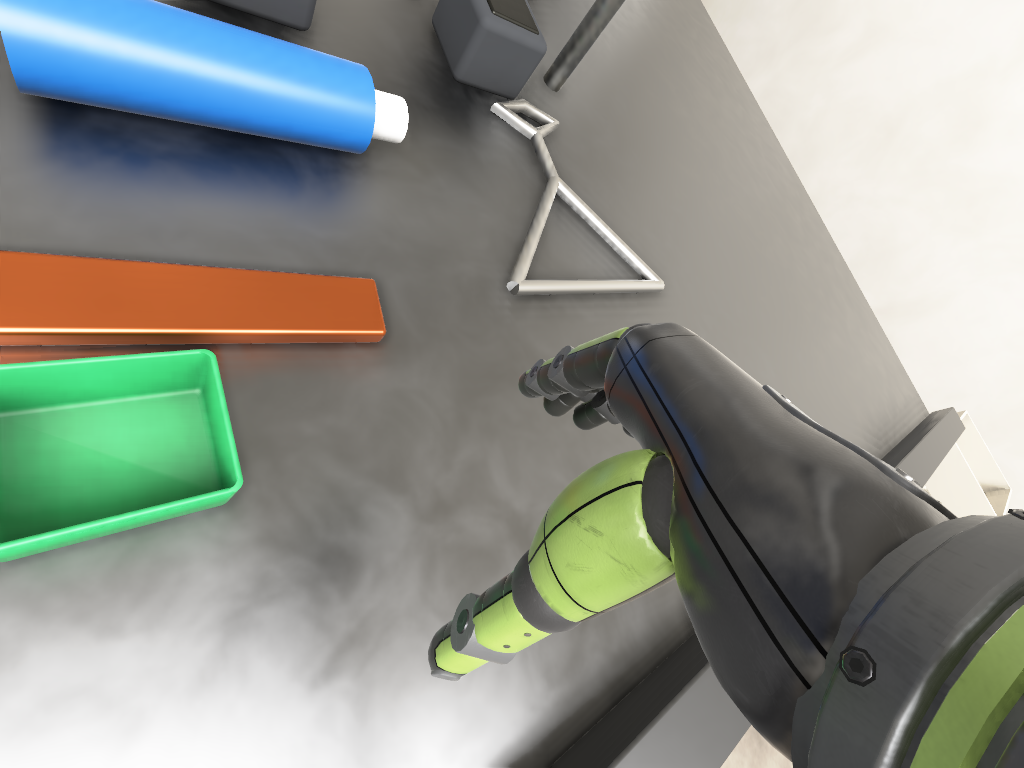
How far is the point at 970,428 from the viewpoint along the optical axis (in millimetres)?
1742

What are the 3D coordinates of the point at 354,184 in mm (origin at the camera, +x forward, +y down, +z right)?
(406, -178, -141)

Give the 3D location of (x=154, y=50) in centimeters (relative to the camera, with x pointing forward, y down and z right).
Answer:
(28.2, -20.6, -22.1)

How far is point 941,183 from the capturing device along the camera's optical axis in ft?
7.561

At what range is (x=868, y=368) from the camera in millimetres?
1019

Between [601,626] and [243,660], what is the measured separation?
26.3 centimetres

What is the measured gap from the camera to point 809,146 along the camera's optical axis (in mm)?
2711

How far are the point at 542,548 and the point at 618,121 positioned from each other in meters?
0.830

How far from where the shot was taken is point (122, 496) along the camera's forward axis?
0.240 m

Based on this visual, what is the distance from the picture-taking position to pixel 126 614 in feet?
0.746

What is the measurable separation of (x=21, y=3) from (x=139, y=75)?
52 mm

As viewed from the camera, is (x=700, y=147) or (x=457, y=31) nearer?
(x=457, y=31)

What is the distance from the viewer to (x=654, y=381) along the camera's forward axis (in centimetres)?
11.2

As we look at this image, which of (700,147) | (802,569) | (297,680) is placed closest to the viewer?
(802,569)

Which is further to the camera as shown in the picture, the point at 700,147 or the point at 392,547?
the point at 700,147

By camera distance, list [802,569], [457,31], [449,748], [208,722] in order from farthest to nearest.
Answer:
[457,31], [449,748], [208,722], [802,569]

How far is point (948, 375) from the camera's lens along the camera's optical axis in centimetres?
238.4

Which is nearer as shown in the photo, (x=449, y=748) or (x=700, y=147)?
(x=449, y=748)

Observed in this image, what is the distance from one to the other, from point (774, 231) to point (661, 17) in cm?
62.2

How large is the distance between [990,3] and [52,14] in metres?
3.448

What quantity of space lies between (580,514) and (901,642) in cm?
5.7

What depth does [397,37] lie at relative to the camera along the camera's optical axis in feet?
1.697

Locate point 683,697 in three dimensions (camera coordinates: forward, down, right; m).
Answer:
(0.343, 0.236, 0.129)
